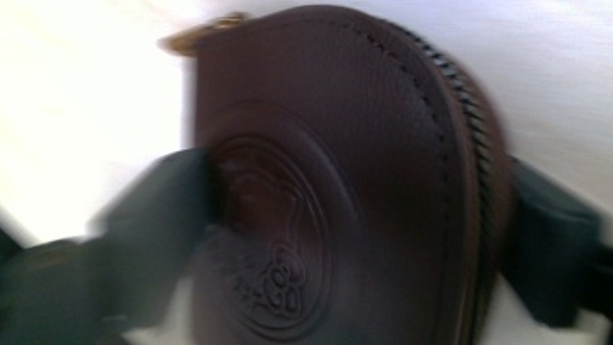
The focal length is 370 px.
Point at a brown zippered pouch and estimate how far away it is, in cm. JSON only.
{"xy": [348, 131], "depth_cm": 7.2}
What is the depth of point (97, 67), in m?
0.146
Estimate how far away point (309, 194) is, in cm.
7.8
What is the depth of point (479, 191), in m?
0.065
